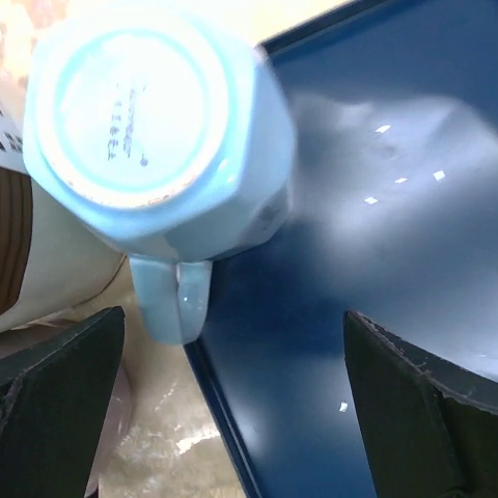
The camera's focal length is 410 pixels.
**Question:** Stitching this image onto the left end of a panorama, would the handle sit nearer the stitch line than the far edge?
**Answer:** no

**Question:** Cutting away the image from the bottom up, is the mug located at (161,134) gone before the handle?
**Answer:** no

